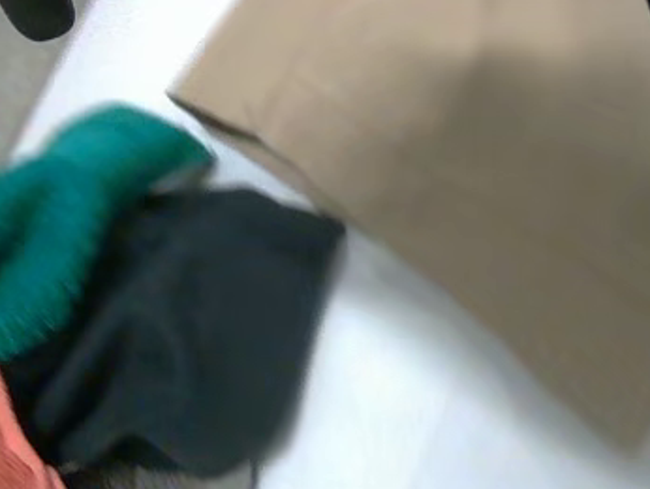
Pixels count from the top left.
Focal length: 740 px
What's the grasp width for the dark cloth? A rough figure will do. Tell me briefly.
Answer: About 9 cm, judging by the image.
